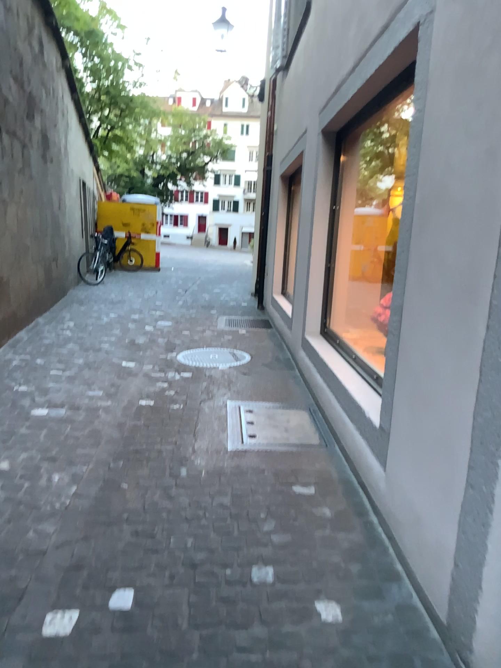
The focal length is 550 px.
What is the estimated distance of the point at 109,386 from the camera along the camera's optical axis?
4.26 meters

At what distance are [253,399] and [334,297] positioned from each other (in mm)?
1270

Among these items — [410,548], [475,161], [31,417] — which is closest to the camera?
[475,161]

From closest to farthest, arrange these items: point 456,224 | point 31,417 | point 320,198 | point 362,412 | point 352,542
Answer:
point 456,224 → point 352,542 → point 362,412 → point 31,417 → point 320,198

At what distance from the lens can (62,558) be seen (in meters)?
2.11

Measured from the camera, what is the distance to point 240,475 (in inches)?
111

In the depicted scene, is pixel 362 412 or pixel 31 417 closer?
pixel 362 412

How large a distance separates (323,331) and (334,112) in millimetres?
1854

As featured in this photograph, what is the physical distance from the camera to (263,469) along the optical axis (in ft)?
9.45

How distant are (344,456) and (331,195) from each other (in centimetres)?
242

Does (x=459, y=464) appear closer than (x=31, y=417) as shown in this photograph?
Yes

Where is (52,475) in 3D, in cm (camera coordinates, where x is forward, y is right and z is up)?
(277, -99, -74)

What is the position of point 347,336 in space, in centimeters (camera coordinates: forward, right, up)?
(425, 75, -8)

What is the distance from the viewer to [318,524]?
236 cm

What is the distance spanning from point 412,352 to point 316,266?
114 inches

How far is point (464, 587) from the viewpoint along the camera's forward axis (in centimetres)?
156

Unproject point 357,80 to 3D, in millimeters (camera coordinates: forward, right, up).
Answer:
(3176, 619, 1408)

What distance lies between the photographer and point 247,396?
4.14 m

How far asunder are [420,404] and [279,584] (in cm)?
81

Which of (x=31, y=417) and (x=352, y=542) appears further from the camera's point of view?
(x=31, y=417)

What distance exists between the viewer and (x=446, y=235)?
183 cm

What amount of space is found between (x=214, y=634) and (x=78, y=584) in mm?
546

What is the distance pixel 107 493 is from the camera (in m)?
2.61
